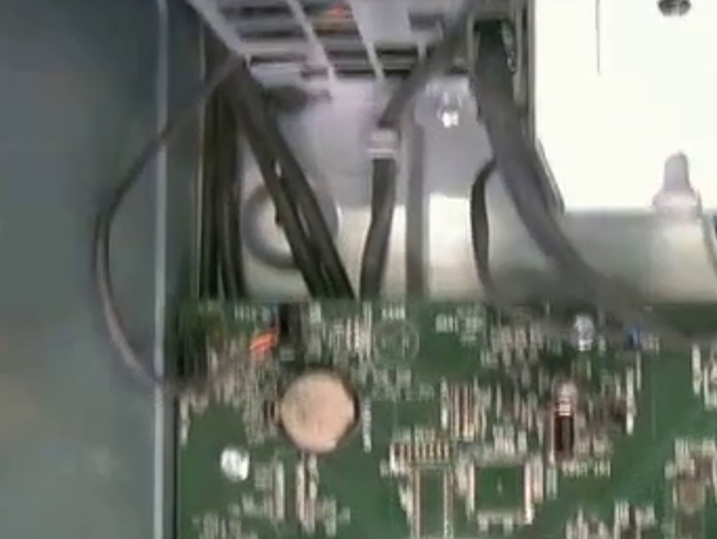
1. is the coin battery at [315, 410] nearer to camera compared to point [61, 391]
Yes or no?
No.
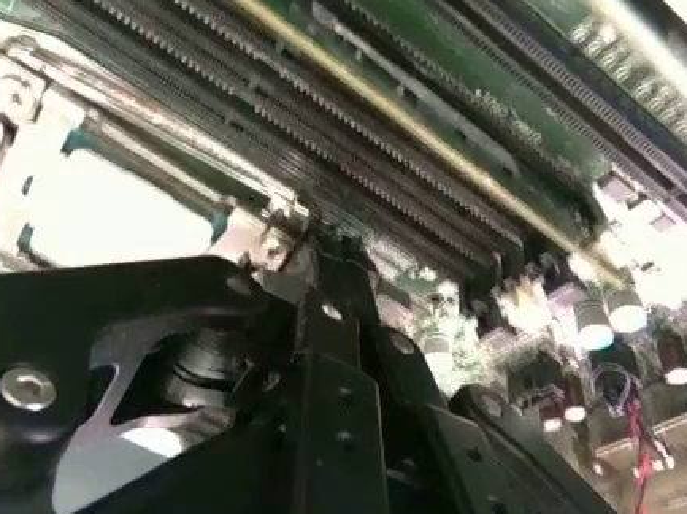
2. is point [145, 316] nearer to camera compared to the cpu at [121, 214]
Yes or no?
Yes.
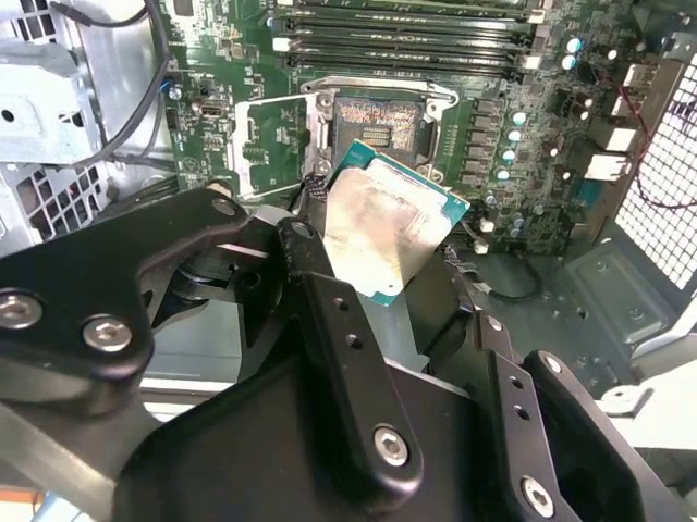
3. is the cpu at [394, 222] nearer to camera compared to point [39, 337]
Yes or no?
No.
